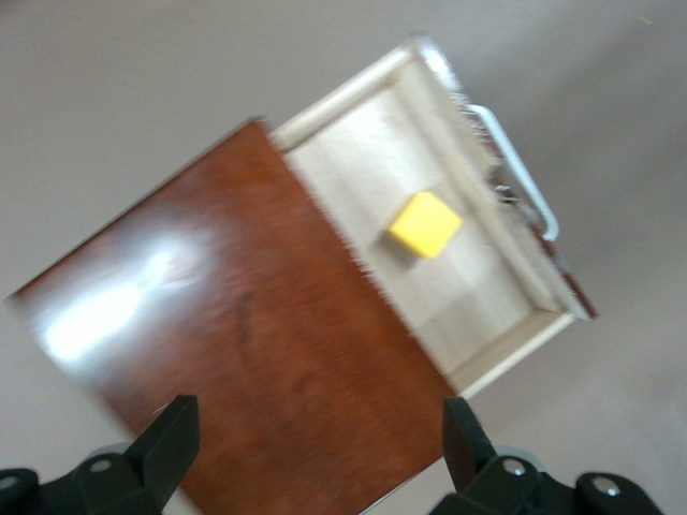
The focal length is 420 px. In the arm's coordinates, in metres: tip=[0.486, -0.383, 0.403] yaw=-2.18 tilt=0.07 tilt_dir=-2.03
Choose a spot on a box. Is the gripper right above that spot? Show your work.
Box: pixel (237, 334)
Spot straight below the gripper: (320, 316)
Offset right in the image: about -0.072 m
Offset up in the image: about -0.014 m
Image right, in the arm's axes = (cos(yaw), sin(yaw)) = (cos(-2.18), sin(-2.18)) = (-0.572, -0.820)
Image up, in the arm's axes = (-sin(yaw), cos(yaw)) = (0.820, -0.572)
Move = offset right * image right + offset up * image up = -0.072 * (-0.572, -0.820) + (-0.014) * (0.820, -0.572) = (0.030, 0.067) m
Target = tip + move = (0.486, -0.383) + (0.030, 0.067) = (0.516, -0.316) m
Length of the move = sqrt(0.030^2 + 0.067^2) = 0.073 m
Lined up (within 0.02 m)? 0.073 >= 0.02, so no
